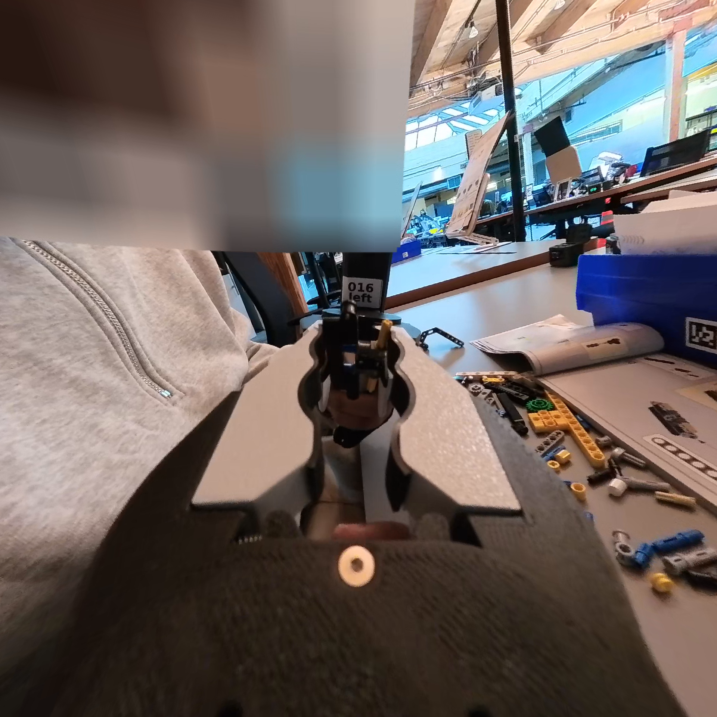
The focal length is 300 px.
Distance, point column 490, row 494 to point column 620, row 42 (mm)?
8125

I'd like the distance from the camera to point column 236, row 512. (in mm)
62

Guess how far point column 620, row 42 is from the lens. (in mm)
4827

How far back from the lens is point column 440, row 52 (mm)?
4845

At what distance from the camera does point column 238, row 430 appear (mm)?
79

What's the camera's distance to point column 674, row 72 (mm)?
4664

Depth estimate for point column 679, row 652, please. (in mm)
122

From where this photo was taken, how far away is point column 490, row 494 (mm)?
65

